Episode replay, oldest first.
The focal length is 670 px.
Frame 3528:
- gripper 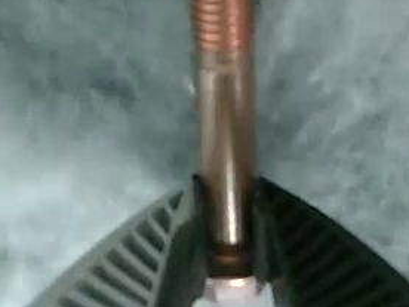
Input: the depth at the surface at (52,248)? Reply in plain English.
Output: It's roughly 13.9 centimetres from the lens.
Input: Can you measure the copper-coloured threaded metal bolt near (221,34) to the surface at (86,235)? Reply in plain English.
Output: I get 5.4 centimetres.
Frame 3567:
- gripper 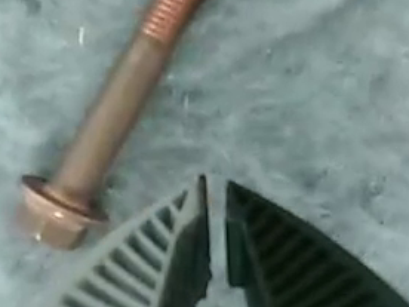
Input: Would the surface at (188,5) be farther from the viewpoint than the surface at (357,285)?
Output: Yes
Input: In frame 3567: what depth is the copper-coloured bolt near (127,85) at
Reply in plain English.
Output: Approximately 14.9 centimetres.
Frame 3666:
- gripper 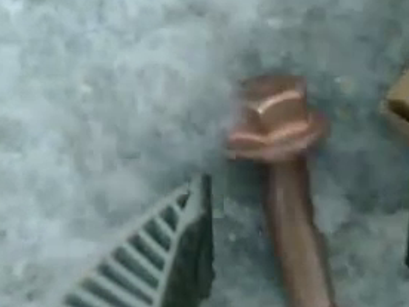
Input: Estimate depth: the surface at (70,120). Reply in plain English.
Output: Depth: 12.3 centimetres.
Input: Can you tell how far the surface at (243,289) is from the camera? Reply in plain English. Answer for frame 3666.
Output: The depth is 13.2 centimetres.
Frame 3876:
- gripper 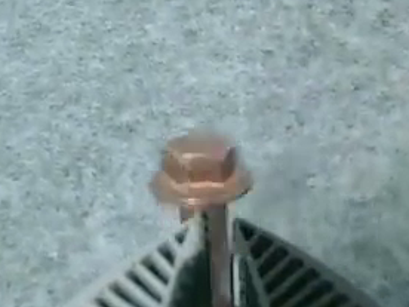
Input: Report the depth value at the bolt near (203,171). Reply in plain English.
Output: Close to 11.3 centimetres.
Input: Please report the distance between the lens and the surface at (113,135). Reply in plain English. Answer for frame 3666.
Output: I'd estimate 12.4 centimetres.
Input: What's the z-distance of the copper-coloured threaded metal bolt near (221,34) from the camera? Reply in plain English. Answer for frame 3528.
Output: 10.4 centimetres or so.
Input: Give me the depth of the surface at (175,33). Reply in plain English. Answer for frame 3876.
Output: The depth is 22.9 centimetres.
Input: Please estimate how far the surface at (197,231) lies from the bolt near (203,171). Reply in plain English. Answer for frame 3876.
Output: ~1.0 centimetres
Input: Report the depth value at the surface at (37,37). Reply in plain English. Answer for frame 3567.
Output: I'd say 15.1 centimetres.
